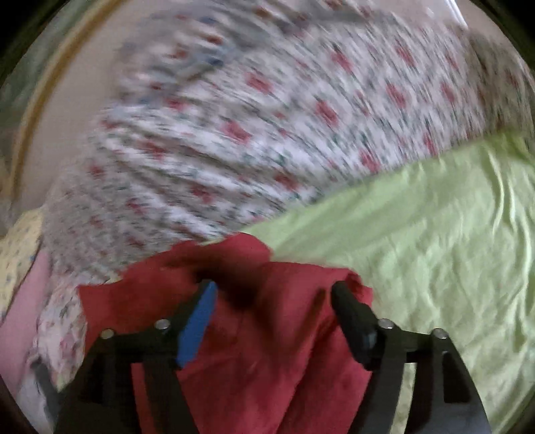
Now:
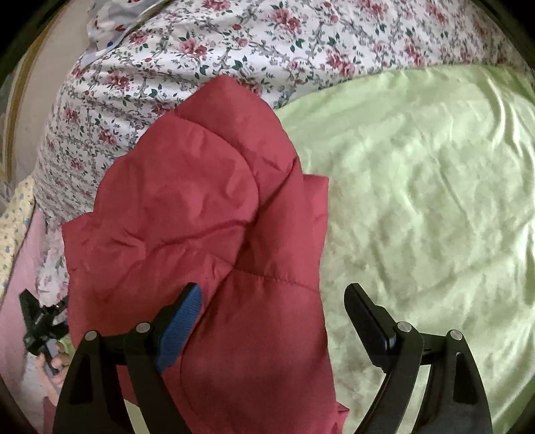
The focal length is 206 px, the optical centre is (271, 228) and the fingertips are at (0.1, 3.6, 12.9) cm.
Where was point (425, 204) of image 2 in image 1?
[442, 300]
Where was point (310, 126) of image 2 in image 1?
[347, 229]
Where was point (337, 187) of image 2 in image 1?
[376, 292]
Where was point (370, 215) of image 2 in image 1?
[403, 314]
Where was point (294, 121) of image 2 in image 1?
[331, 221]
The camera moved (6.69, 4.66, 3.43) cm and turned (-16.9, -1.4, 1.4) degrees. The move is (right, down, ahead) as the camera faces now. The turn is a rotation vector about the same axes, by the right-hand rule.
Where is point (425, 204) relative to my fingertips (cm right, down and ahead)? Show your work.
In image 1: (442, 300)
Lens distortion: too large to triangulate
Depth by eye ~ 13.6 cm
Right of the camera ~ 12.9 cm
Down from the camera ~ -2.0 cm
Offset = (right, down, depth) - fingertips = (12.9, -2.0, 13.6) - (0.1, 3.6, 12.9) = (12.8, -5.6, 0.7) cm
Between the fingers? no
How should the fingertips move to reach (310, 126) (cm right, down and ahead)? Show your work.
In image 1: (347, 229)
Lens distortion: significant, but it mostly cancels in the depth
Corrected for the turn = (347, 229) rotated by (16.9, 1.4, -1.4) degrees = (356, 164)
Disparity in x = 356 - 310 = 46 px
Pixels from centre = 356 - 271 = 85 px
Depth = (focal length * move right - pixels from centre * move ahead) / disparity = (206 * 6.69 - 85 * 3.43) / 46 = (1378.14 - 291.55) / 46 = 1086.59 / 46 = 23.6 cm
Right of the camera ~ 5.0 cm
Down from the camera ~ -13.0 cm
Offset = (right, down, depth) - fingertips = (5.0, -13.0, 23.6) - (0.1, 3.6, 12.9) = (4.9, -16.6, 10.7) cm
Between the fingers? no
